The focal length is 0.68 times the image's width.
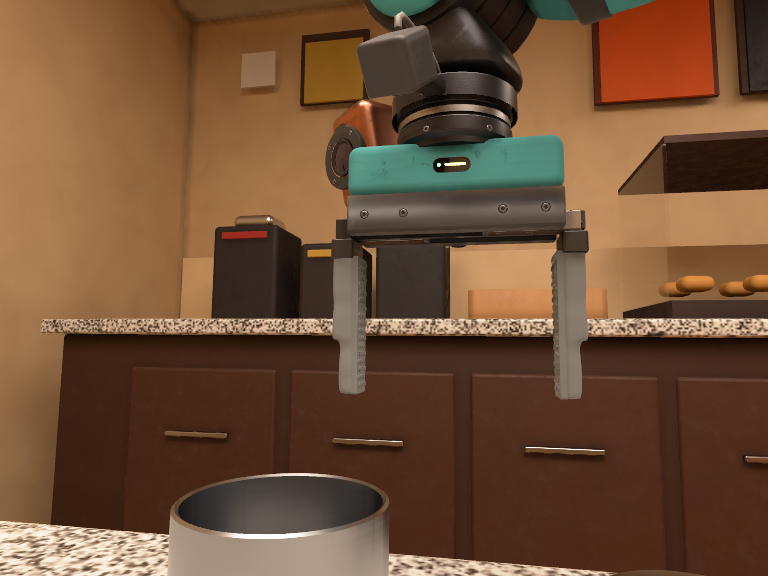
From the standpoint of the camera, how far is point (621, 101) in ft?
9.277

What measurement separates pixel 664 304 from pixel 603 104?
164.5cm

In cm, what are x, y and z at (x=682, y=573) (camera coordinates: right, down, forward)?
(19.3, 18.5, 34.3)

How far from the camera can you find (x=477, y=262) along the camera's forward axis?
242.0 centimetres

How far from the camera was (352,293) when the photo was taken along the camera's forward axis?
0.948 ft

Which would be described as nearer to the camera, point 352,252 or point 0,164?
point 352,252

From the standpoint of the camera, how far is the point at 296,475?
1.135 ft

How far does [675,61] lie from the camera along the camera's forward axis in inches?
109.79

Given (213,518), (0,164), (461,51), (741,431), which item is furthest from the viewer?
(0,164)

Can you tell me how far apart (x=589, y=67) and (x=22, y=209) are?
2880 millimetres

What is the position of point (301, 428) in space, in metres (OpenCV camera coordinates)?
(-0.258, 0.439, 1.658)

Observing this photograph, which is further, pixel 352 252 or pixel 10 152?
pixel 10 152

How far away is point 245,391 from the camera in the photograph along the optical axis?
5.596 ft

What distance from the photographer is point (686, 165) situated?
5.954 feet

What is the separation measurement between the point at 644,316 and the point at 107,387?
1865 millimetres

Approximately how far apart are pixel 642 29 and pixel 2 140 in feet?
10.120

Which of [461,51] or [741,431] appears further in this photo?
[741,431]

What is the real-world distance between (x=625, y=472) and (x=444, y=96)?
1.492 metres

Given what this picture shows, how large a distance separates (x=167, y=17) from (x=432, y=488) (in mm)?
3095

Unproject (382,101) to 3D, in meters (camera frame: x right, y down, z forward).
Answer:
(-0.009, -1.111, 3.159)

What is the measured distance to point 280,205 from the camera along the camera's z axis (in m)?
3.213

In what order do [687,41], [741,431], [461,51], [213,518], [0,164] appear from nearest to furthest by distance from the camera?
1. [461,51]
2. [213,518]
3. [741,431]
4. [0,164]
5. [687,41]

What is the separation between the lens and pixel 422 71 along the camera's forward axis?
21.7 cm
